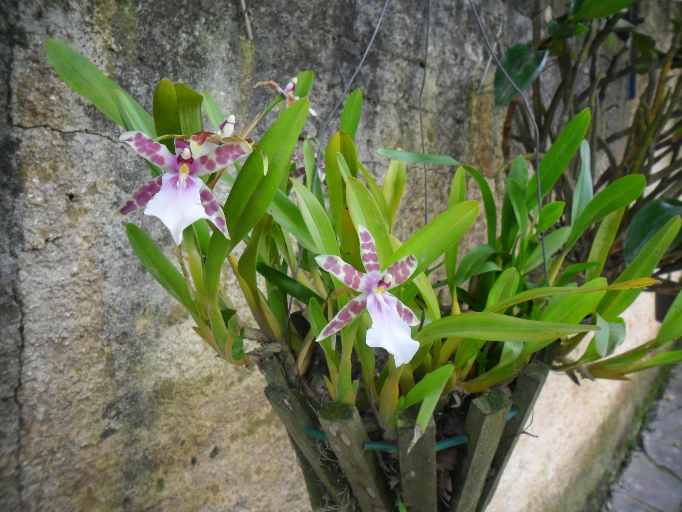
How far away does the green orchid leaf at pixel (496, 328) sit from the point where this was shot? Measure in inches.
about 13.0 in
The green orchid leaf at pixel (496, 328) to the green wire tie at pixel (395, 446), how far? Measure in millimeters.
about 101 mm
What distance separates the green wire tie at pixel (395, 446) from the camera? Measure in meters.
about 0.376 m
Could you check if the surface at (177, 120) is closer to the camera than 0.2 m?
no
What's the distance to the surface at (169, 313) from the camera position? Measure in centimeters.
about 52.8 cm
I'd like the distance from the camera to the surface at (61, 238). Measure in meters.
about 0.455 m
